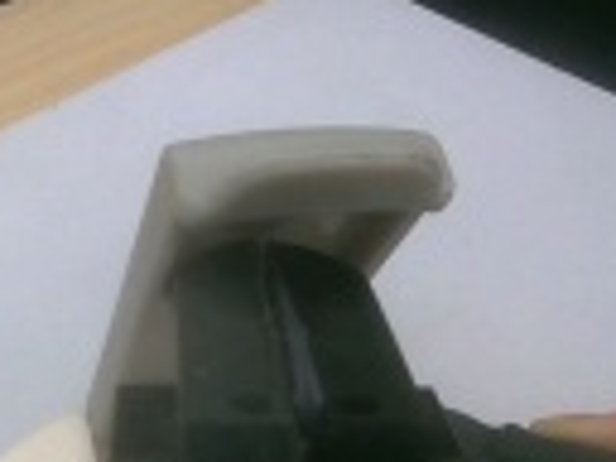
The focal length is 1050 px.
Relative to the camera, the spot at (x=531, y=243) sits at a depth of 398mm.
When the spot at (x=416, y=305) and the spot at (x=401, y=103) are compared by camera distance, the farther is the spot at (x=401, y=103).
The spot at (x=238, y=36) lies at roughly 478mm from the camera.
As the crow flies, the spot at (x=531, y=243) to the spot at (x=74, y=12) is 253mm.
